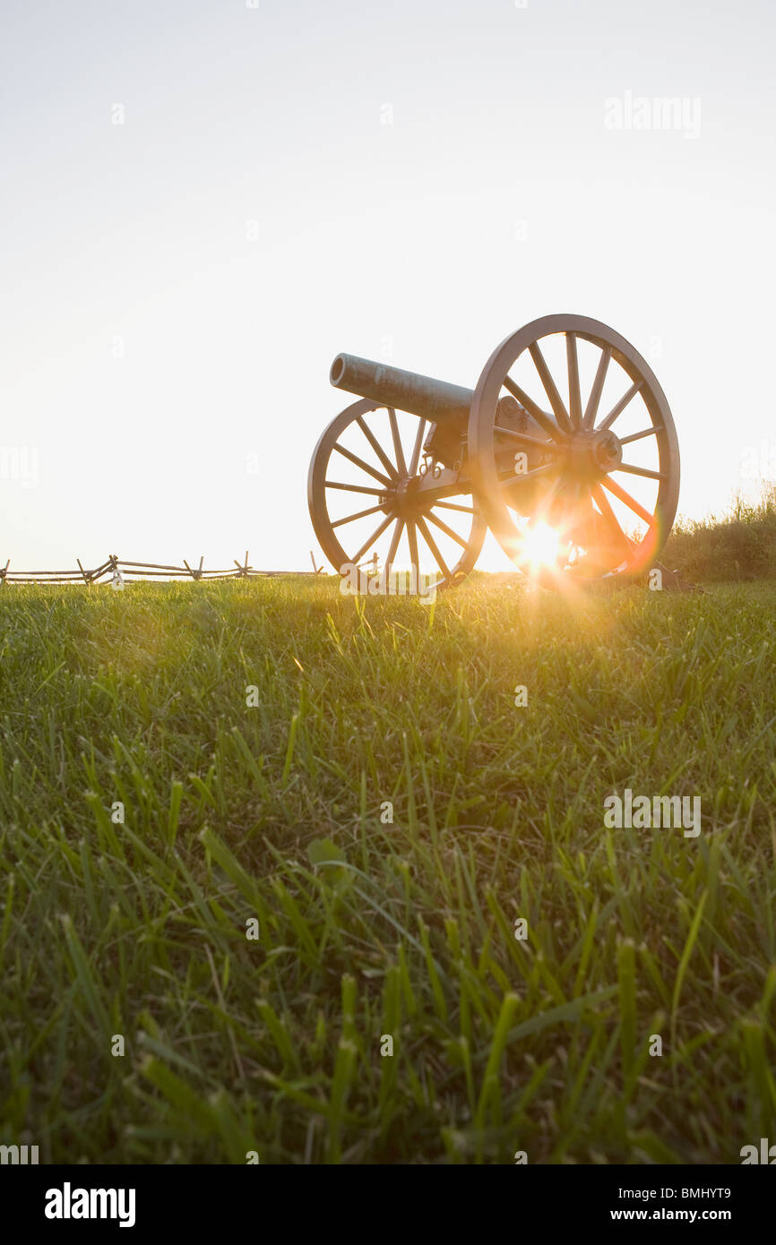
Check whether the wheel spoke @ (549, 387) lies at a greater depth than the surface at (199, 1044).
Yes

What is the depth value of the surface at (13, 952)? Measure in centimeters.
193.5 cm

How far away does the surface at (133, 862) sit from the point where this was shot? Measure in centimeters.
217.1 cm

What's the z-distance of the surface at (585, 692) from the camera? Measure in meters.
2.722 m

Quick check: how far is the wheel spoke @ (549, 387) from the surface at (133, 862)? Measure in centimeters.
352.4 cm

